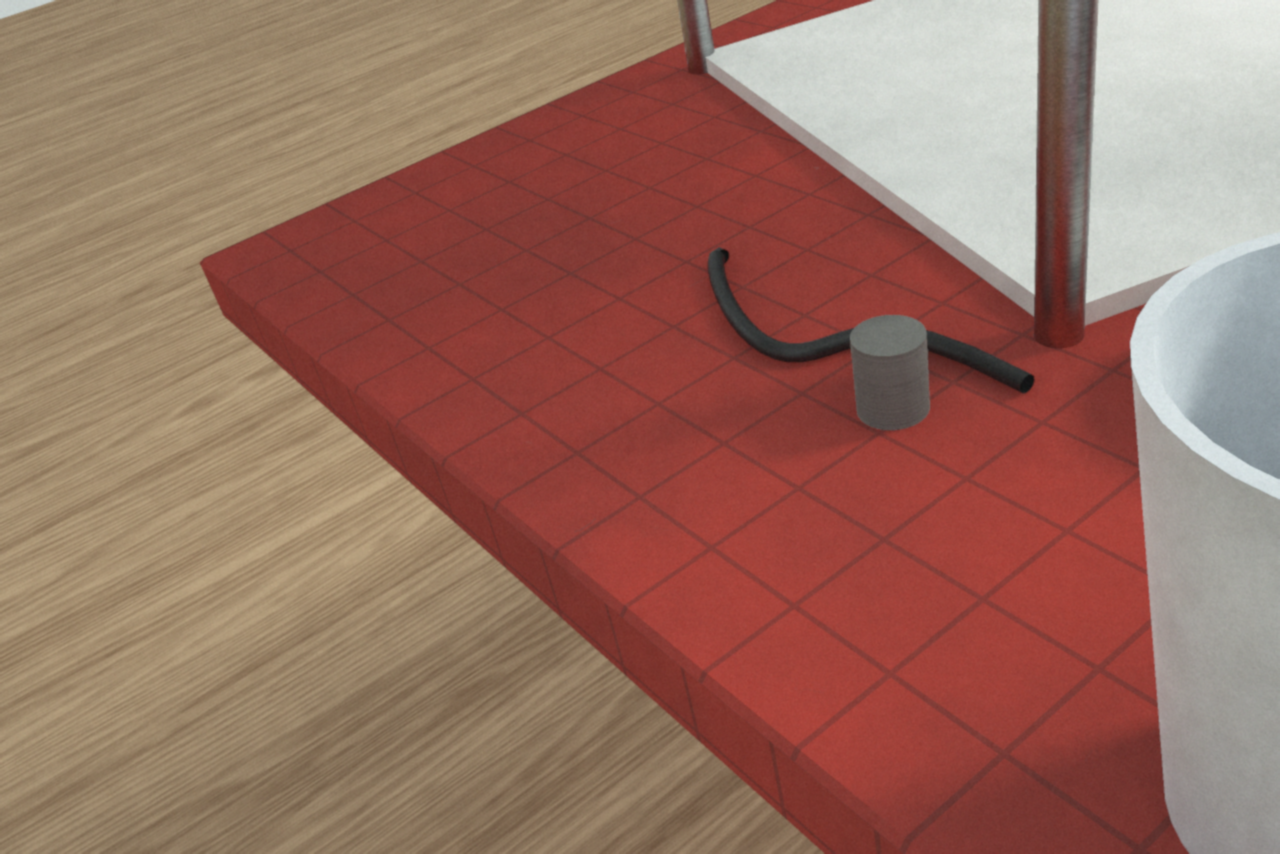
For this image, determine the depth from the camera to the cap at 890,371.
306 mm

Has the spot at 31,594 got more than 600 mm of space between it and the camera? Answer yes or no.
Yes

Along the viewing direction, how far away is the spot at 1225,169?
381 mm

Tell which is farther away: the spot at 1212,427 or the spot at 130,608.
The spot at 130,608

